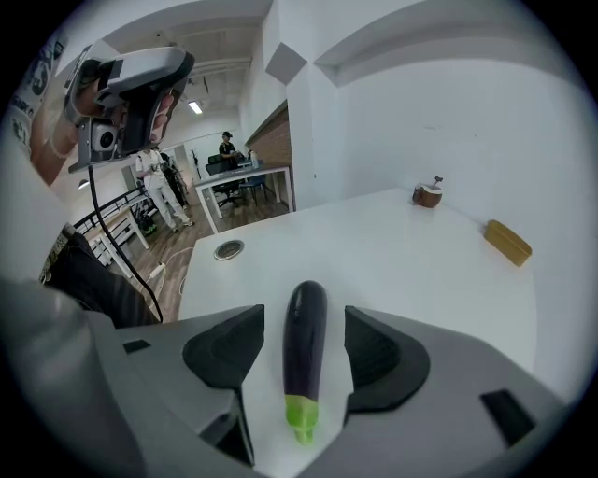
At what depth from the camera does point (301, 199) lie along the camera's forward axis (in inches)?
51.04

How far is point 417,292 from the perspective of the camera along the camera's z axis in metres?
0.170

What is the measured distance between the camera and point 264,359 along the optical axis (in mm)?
123

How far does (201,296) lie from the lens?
0.636ft

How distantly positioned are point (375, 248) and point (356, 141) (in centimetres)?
78.8

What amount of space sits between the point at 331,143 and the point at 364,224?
0.801 m

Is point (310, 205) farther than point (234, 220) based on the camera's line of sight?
No

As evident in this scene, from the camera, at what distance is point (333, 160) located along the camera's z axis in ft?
3.009

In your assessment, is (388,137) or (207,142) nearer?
(388,137)

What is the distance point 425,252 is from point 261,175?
325.0cm

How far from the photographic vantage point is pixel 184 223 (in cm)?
252.0

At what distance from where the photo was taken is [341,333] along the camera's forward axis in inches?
5.62

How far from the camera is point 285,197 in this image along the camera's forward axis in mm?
2622

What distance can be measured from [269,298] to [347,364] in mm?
130

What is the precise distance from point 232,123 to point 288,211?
5439 millimetres

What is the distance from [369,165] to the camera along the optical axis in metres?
0.715

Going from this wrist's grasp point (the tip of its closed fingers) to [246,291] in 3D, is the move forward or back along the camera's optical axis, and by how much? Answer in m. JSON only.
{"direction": "forward", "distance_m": 0.095}

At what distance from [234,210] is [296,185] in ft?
6.926

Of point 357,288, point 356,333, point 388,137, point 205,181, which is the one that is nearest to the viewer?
point 356,333

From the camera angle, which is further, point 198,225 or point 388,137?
point 198,225

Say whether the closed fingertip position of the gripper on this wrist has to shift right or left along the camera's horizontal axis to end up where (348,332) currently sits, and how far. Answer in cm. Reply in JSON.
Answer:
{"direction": "right", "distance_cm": 3.9}

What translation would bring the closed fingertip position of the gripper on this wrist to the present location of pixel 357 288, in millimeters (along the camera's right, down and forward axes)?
(89, 23, 86)

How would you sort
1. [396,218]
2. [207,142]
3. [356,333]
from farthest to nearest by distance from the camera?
[207,142] > [396,218] > [356,333]

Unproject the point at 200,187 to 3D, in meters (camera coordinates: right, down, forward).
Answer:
(-1.271, -0.630, 1.486)

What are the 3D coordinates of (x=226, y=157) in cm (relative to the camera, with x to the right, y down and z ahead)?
(-194.9, -207.4, 310.0)

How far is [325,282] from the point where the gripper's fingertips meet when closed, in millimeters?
112

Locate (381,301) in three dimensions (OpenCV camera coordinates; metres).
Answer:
(0.111, 0.089, 0.171)
